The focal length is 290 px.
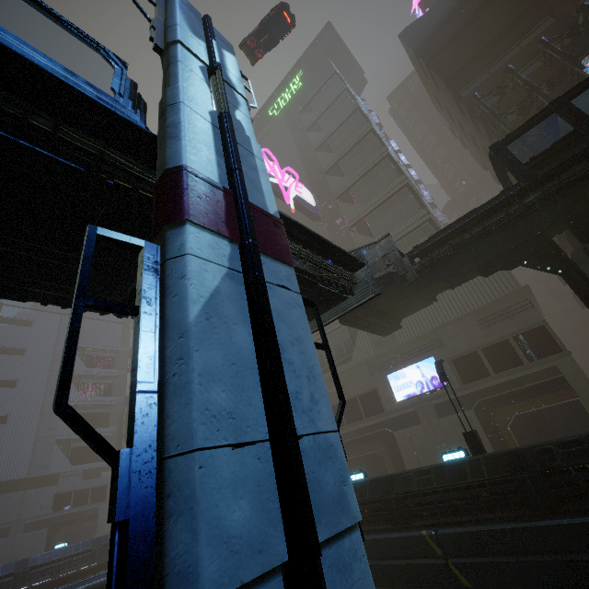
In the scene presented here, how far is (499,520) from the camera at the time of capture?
454 inches

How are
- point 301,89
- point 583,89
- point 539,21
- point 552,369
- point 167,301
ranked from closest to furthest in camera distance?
point 167,301, point 583,89, point 552,369, point 539,21, point 301,89

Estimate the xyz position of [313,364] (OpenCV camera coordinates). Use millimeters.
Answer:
(252, 939, 3930)

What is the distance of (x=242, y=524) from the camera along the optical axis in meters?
2.26

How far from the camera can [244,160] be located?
18.5ft

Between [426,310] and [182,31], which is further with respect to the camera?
[426,310]

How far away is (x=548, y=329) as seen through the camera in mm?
23141

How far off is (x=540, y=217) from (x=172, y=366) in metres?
18.5

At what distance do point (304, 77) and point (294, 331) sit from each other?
6754 cm

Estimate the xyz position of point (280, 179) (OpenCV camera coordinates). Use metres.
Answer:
(-1.87, -15.04, 38.66)

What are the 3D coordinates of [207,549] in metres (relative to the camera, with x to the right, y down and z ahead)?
(-0.60, 1.75, 2.02)

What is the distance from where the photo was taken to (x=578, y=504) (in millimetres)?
10648

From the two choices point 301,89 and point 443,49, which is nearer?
point 443,49

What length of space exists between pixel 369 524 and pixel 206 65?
19717 millimetres

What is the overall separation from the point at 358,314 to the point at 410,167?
67.1 metres

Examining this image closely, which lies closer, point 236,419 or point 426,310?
point 236,419

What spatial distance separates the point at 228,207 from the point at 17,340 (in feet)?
239

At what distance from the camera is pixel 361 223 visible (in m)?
39.2

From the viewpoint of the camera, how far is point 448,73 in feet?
97.9

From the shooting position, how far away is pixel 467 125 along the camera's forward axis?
33.2 metres

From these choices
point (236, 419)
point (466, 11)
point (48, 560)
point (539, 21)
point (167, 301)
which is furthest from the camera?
point (466, 11)

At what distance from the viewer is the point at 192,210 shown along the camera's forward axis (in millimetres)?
3717

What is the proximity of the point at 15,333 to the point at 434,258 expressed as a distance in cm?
7272
